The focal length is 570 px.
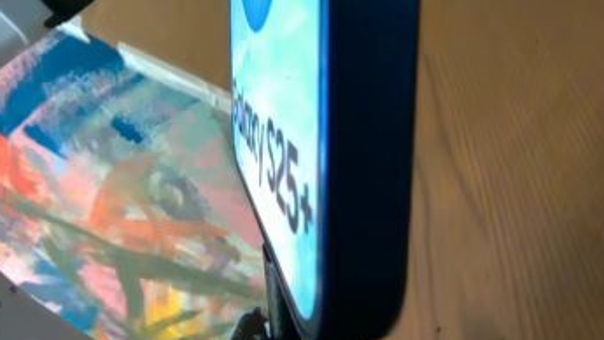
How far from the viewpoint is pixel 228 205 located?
3.416 ft

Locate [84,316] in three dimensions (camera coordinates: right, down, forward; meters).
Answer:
(-0.483, 0.324, 1.254)

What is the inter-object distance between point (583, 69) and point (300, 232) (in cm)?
42.5

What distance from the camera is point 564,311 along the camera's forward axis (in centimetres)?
35.1

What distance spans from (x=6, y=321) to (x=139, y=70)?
586mm

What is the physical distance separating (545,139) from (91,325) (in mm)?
1129

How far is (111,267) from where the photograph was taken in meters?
1.16

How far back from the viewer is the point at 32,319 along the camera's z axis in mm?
356

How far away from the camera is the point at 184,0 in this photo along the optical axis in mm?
788

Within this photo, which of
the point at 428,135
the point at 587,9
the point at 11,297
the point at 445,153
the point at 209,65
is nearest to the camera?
the point at 11,297

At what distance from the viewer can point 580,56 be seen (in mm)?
428

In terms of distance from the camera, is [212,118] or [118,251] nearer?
[212,118]

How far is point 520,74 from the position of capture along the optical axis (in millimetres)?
486

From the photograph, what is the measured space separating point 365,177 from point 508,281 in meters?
0.39

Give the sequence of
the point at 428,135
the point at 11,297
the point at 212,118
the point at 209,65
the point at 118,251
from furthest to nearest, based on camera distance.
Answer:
the point at 118,251
the point at 212,118
the point at 209,65
the point at 428,135
the point at 11,297

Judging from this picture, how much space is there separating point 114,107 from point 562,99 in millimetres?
699

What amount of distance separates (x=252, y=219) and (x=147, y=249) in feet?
0.76

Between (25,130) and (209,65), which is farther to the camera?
(25,130)

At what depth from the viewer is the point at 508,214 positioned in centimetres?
42.9

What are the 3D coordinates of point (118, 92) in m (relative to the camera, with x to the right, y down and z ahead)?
(-0.295, -0.125, 0.894)

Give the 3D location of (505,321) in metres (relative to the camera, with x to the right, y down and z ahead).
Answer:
(0.135, 0.101, 0.389)

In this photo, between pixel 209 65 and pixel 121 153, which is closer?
pixel 209 65

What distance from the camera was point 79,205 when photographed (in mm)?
1050
